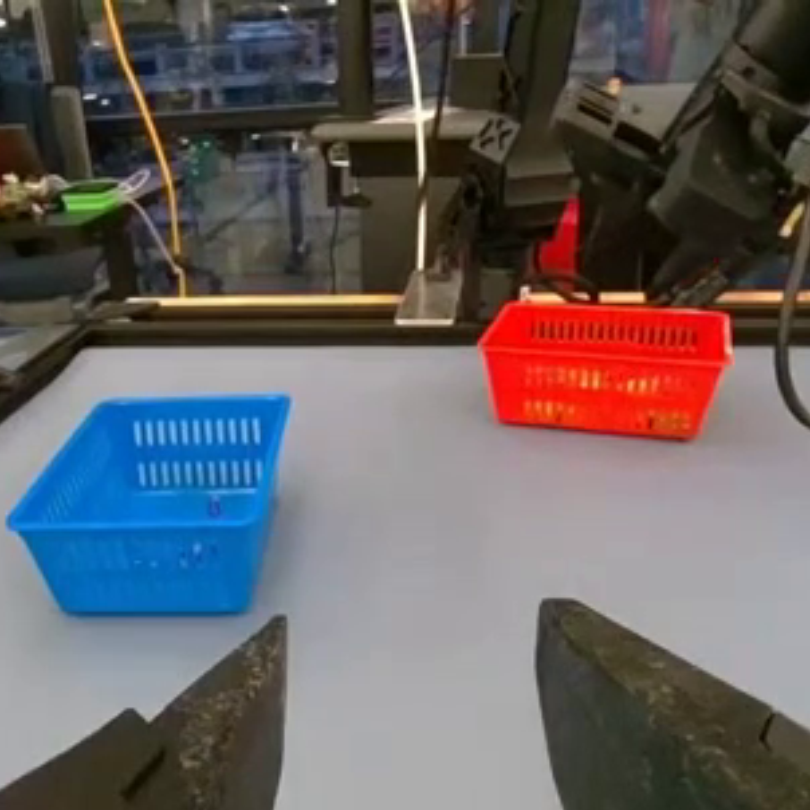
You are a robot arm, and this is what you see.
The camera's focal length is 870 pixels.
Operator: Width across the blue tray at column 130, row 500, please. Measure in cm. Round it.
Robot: 12 centimetres, roughly.
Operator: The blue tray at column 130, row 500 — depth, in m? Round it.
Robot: The blue tray at column 130, row 500 sits about 0.50 metres away.
